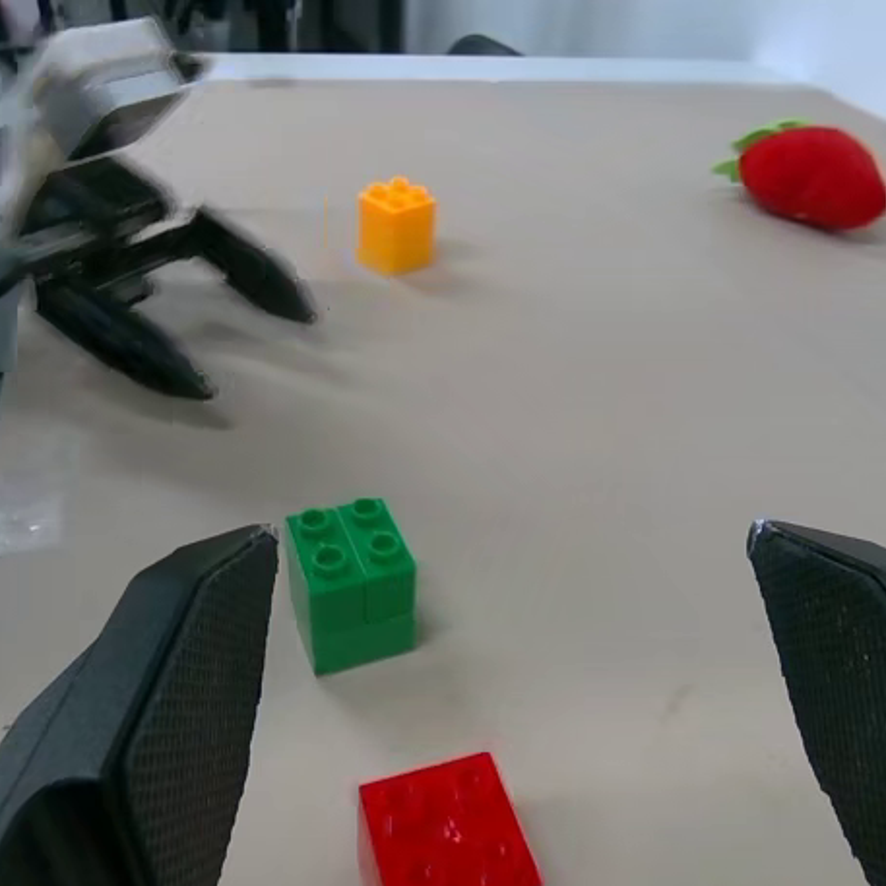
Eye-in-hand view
Query: Not the length, the width: how wide is the yellow-orange cube at x=398, y=221?
(A) 141 mm (B) 75 mm (C) 40 mm
Result: C
Query: So how far away from us is the yellow-orange cube at x=398, y=221 in this picture?
(A) 214 mm (B) 388 mm
Result: B
Query: For the green cube at x=351, y=584 and the red cube at x=446, y=846, which is farther from the camera?
(A) the green cube (B) the red cube
Result: A
